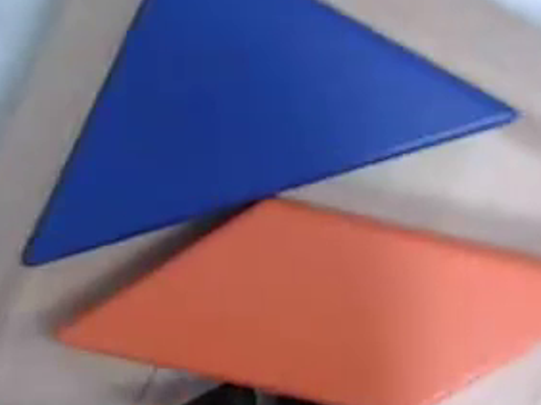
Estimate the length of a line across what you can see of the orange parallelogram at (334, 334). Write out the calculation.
Real span ≈ 2.9 cm
Opposite edges: (319, 401), (361, 216)
Span in the image = √((361 − 319)² + (401 − 216)²) = 190 px
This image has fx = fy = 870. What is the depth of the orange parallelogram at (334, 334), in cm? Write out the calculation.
Depth = focal length × real span / span in the image = 870 × 2.9 / 190 = 13.3 cm
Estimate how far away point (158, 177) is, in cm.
12.7
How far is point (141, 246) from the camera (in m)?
0.133
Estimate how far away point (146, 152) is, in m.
0.126
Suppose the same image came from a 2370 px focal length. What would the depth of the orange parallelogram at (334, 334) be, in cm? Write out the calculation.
Depth = focal length × real span / span in the image = 2370 × 2.9 / 190 = 36.2 cm
